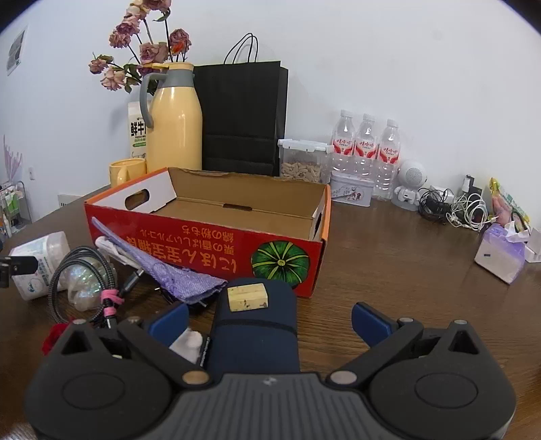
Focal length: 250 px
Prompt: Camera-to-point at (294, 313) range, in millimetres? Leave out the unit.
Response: 215

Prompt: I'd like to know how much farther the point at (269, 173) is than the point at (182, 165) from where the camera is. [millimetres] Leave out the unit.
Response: 82

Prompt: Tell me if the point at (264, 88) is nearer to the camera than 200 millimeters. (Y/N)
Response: N.

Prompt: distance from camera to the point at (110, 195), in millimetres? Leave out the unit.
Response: 329

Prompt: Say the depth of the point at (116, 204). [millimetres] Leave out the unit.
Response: 344

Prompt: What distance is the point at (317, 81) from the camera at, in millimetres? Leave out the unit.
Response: 577

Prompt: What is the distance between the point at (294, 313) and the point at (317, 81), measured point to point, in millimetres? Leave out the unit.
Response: 630

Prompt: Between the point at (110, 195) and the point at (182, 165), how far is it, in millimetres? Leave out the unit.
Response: 229

